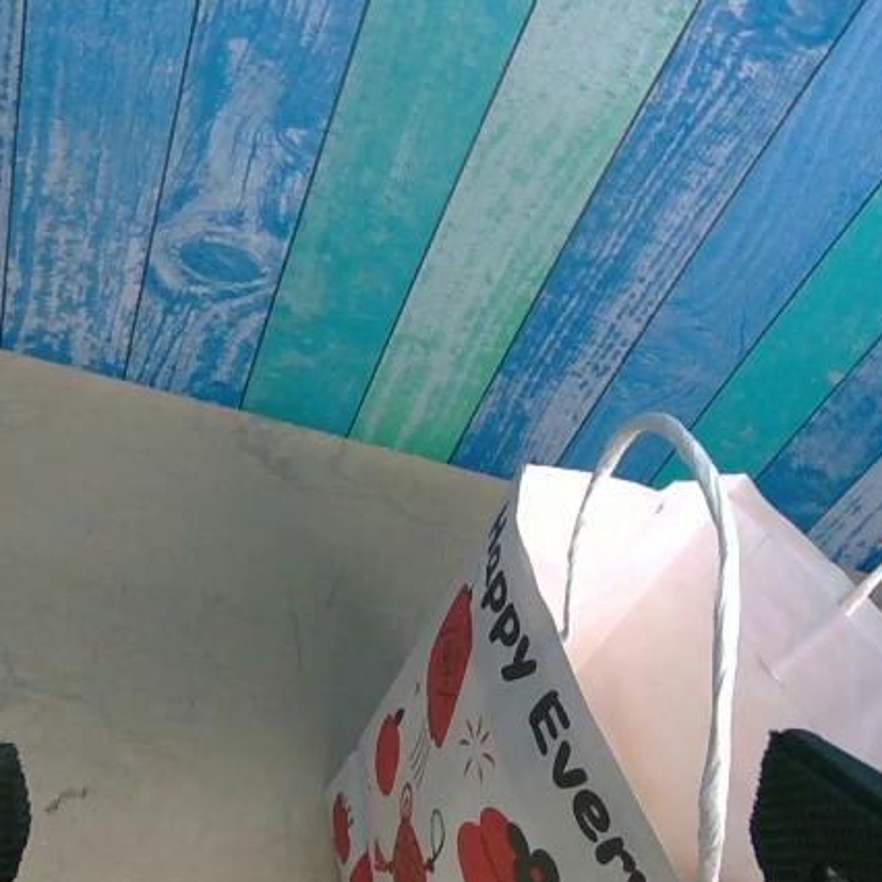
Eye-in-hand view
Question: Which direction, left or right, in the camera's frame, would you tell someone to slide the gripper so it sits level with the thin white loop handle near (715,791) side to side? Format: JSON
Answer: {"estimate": "right"}

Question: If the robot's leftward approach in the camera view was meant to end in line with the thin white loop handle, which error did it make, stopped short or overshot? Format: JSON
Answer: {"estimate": "overshot"}

